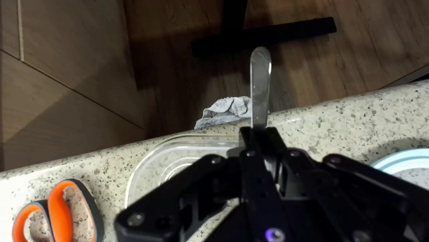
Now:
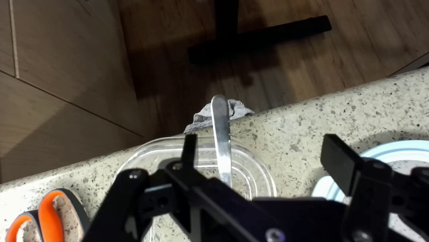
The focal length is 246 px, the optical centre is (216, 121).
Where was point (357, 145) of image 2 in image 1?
[376, 150]
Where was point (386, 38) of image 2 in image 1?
[389, 43]
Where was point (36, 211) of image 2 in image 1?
[45, 201]
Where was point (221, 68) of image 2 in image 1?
[223, 64]
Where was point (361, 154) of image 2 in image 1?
[380, 160]
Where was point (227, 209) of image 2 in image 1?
on the gripper
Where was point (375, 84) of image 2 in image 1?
[396, 90]
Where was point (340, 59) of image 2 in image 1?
[343, 62]
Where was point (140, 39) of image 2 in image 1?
[142, 29]
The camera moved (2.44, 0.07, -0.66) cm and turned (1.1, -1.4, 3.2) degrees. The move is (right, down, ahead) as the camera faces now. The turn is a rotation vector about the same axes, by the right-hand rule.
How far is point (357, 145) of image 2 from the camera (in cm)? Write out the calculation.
In image 1: (376, 150)
Lens distortion: small
With the camera's turn undone = (376, 150) rotated by (-1.1, 1.4, -3.2) degrees = (387, 146)
Shift in x = 387 − 357 = 30 px
Pixels from centre = 387 − 216 = 171 px
Depth = (focal length × move right − pixels from centre × move ahead) ÷ shift = (246 × 2.44 − 171 × (-0.66)) ÷ 30 = (600.24 − (-112.86)) ÷ 30 = 713.1 ÷ 30 = 23.8 cm
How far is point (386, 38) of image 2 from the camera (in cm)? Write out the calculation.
In image 1: (389, 43)
Lens distortion: small
With the camera's turn undone = (389, 43) rotated by (-1.1, 1.4, -3.2) degrees = (392, 37)
Shift in x = 392 − 386 = 6 px, too small to triangulate
Depth ≈ 117.4 cm
